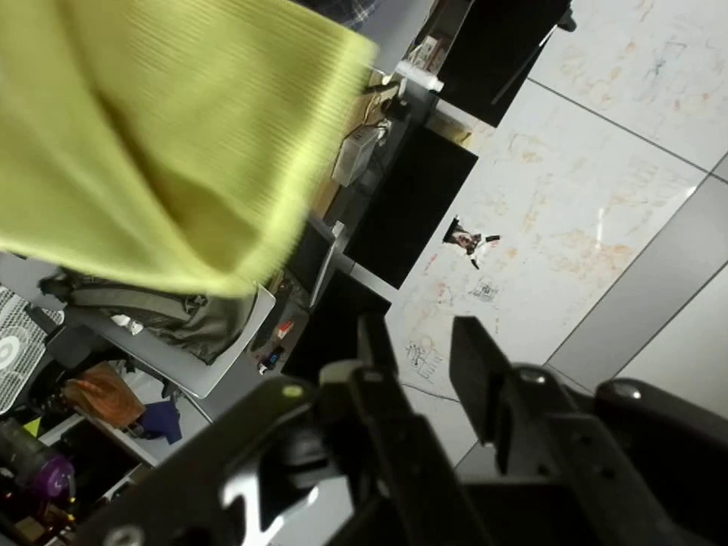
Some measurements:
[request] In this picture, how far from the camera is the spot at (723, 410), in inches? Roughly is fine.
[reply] 113 inches.
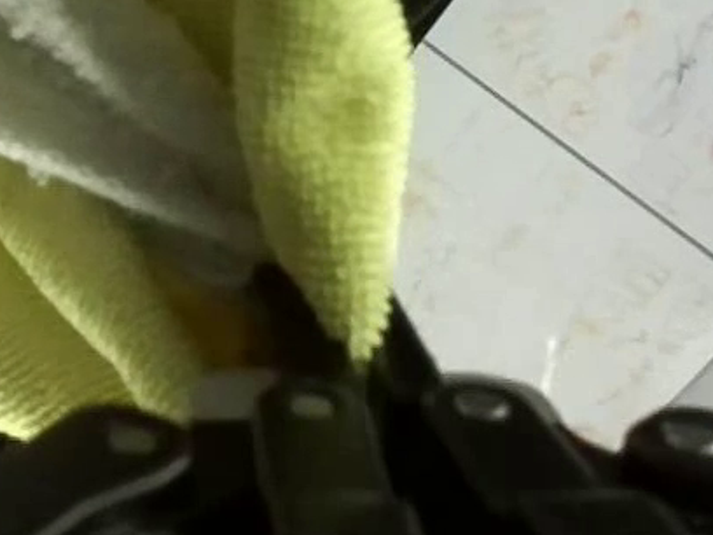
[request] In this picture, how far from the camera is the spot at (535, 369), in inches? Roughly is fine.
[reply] 119 inches.
